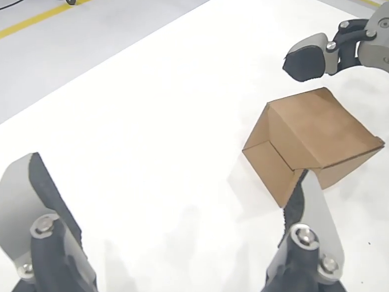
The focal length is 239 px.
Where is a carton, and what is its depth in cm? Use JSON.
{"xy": [313, 133], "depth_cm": 20.7}
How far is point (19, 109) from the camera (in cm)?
113.0
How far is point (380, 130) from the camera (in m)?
0.34
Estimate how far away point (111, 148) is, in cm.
27.4
